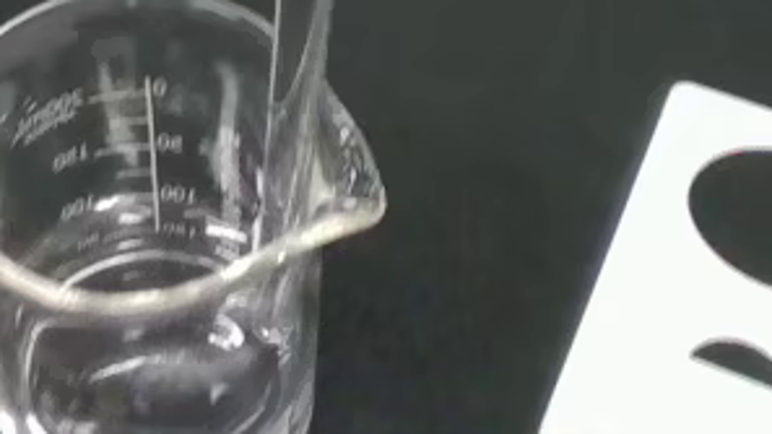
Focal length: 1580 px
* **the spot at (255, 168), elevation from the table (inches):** 2.3
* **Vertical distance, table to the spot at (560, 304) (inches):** 0.0
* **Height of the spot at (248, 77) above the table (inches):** 3.2
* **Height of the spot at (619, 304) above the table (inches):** 3.3
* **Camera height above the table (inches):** 11.8
